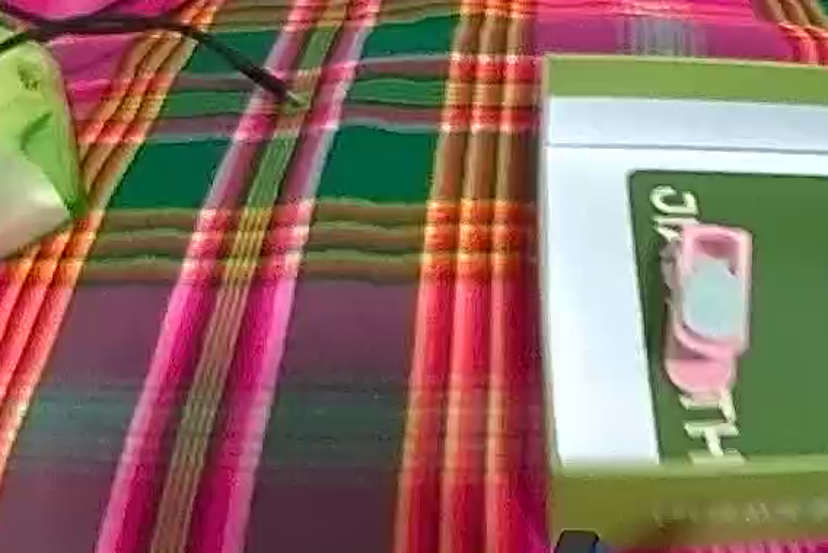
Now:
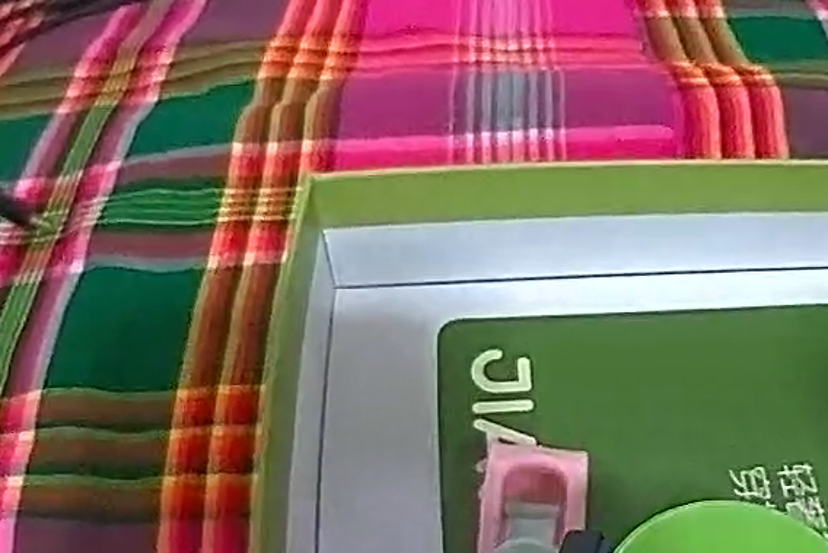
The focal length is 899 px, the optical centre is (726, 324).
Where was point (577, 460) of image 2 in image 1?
[743, 237]
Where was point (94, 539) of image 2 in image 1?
[367, 292]
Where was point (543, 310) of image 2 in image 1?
[700, 167]
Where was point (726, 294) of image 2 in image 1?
out of view
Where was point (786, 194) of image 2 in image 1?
out of view
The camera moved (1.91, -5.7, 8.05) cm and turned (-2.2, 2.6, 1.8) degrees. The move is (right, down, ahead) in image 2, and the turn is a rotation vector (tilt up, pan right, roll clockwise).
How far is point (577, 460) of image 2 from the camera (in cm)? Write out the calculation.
In image 1: (743, 237)
Lens distortion: small
Corrected for the turn = (743, 237) rotated by (2.2, -2.6, -1.8) degrees = (699, 202)
Shift in y = 202 - 460 = -258 px
Pixels from centre = 202 - 324 = -122 px
Depth = (focal length · move down - pixels from centre · move ahead) / shift = (899 · (-5.7) - (-122) · 8.05) / (-258) = (-5124.3 - (-982.1)) / (-258) = -4142.2 / (-258) = 16.1 cm
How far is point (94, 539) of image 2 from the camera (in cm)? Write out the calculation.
In image 1: (367, 292)
Lens distortion: too large to triangulate
Depth ≈ 14.5 cm
